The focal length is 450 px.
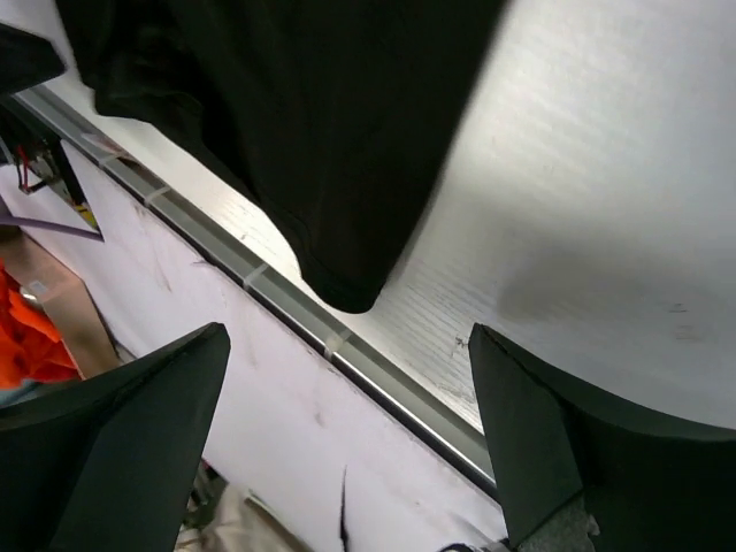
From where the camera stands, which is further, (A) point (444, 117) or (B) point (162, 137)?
(B) point (162, 137)

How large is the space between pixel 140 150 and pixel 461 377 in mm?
221

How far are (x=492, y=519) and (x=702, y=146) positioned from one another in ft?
0.63

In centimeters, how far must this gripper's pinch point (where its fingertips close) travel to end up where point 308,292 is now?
7.9

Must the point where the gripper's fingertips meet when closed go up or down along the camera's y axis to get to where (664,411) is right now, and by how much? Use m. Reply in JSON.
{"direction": "down", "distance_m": 0.020}

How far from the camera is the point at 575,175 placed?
0.11 m

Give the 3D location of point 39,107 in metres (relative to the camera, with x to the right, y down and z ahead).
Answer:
(-0.247, -0.132, 0.334)

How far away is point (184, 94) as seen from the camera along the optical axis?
16.8cm

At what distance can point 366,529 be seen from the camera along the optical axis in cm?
38.7

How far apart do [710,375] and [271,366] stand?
0.24m

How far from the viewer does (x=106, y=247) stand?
42.4cm

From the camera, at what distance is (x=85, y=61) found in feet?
0.70

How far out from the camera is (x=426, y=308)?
17.1 cm

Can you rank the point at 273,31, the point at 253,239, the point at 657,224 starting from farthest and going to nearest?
the point at 253,239 > the point at 273,31 > the point at 657,224

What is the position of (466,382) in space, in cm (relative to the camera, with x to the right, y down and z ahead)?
(3.9, 4.0, 18.0)

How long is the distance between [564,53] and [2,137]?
45.6cm

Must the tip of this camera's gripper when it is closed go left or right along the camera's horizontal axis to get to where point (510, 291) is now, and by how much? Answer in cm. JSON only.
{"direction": "right", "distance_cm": 5.0}

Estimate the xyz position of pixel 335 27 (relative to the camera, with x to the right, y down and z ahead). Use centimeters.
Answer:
(-0.9, -7.0, 12.3)

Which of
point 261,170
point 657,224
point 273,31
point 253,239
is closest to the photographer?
point 657,224

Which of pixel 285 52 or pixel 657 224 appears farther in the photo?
pixel 285 52

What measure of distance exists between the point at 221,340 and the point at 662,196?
124 millimetres

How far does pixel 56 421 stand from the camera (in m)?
0.07

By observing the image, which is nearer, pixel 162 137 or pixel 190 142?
pixel 190 142

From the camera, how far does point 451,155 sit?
4.98 inches

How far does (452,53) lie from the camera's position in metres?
0.11

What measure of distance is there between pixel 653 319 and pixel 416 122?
0.266 feet

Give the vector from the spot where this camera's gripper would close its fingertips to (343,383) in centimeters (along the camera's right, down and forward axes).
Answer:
(-0.7, 3.8, 9.3)
